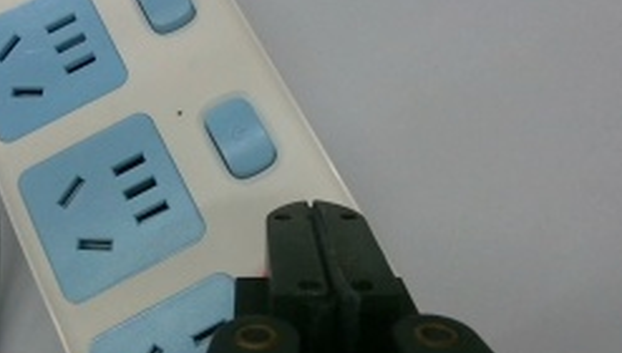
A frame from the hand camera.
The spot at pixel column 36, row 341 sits 137mm from the camera.
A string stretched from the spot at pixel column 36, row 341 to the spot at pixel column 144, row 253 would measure 50mm.
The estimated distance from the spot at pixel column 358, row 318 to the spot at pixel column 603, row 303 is 98mm.
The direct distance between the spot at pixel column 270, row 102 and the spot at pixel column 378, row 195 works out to 43mm.
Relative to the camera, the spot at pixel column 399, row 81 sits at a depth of 163mm.
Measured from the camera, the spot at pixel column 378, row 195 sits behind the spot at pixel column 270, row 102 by 25mm.
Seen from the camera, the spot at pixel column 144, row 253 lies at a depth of 116mm.
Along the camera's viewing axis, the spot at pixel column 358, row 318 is 75mm out.
